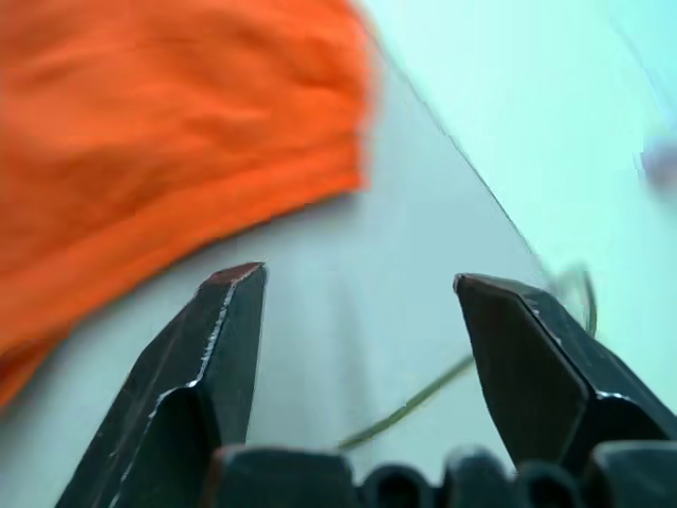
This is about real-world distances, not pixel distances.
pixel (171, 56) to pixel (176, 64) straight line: 0.4 centimetres
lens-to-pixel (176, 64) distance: 19.1 centimetres
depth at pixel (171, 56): 19.1 centimetres
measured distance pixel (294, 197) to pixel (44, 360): 11.9 centimetres
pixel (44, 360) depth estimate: 14.3 centimetres
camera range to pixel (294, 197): 20.2 centimetres
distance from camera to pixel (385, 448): 18.6 centimetres
